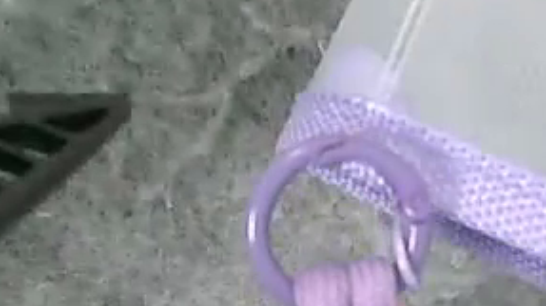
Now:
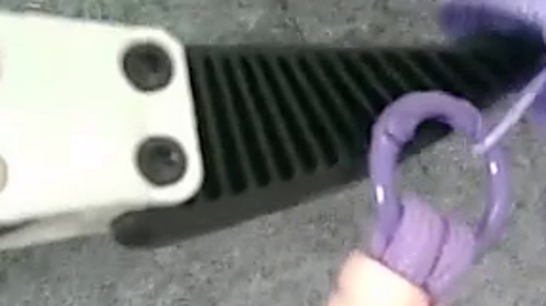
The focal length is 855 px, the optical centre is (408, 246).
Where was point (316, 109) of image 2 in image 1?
moved
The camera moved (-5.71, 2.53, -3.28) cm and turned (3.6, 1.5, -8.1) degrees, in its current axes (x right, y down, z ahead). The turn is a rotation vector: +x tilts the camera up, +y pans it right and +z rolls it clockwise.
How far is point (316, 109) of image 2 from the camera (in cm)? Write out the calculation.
Same point in image 1: it moved, so can't triangulate
Depth ≈ 11.1 cm
